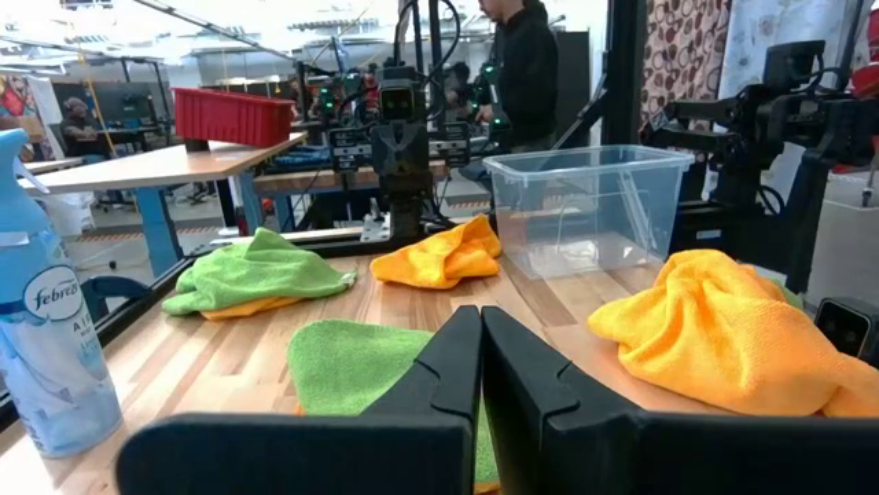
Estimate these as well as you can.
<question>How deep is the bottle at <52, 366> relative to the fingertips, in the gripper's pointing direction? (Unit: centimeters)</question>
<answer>It's 18.1 centimeters.</answer>
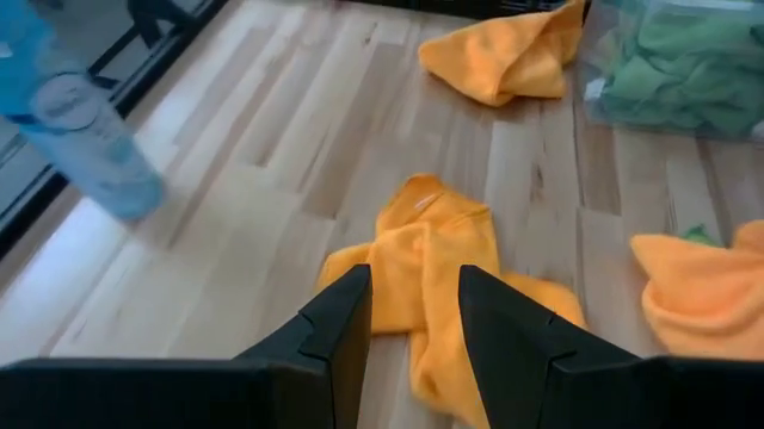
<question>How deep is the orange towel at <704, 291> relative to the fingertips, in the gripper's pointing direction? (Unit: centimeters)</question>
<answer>It's 14.9 centimeters.</answer>
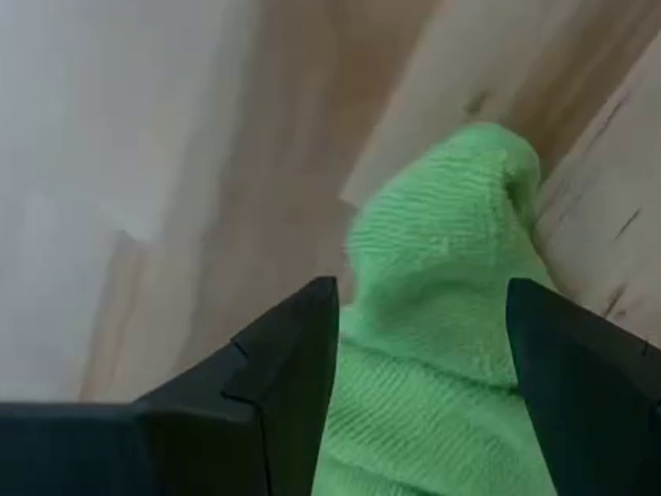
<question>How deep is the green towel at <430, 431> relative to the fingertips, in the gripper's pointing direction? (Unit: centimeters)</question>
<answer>It's 1.8 centimeters.</answer>
